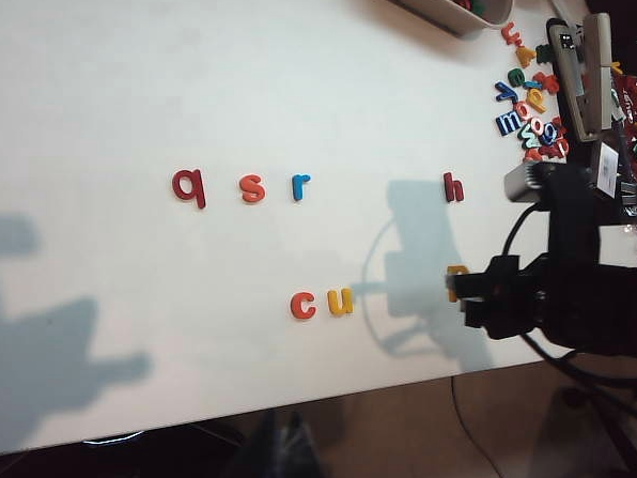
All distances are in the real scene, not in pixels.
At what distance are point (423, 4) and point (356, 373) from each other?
38.9 centimetres

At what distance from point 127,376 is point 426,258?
11.84 inches

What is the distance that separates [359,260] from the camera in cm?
46.5

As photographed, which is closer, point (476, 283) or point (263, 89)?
point (476, 283)

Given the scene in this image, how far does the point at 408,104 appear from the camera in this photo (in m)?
0.521

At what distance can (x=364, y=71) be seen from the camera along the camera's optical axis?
0.499 metres

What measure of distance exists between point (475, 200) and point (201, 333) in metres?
0.335

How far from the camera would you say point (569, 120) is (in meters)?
0.644

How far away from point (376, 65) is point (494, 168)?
18.6 cm

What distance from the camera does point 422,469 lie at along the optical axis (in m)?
1.311

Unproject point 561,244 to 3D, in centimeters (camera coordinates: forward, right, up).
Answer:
(32.4, 16.3, -0.4)

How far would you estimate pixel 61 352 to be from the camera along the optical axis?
344 millimetres

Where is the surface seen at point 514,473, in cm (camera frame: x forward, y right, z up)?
(145.3, 58.6, -70.0)

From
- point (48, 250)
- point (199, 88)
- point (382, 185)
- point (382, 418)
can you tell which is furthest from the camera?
point (382, 418)

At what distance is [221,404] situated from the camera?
388mm

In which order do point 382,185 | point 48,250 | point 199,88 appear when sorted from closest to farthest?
point 48,250 < point 199,88 < point 382,185

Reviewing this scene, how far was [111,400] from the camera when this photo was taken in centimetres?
35.4

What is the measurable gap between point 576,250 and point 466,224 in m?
0.211

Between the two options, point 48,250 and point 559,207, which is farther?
point 48,250

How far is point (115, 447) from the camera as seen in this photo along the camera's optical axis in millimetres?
1018

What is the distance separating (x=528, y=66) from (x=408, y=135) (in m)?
0.233

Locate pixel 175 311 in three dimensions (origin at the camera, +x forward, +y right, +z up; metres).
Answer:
(0.382, -0.111, -0.057)

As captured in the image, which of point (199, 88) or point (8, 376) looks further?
point (199, 88)
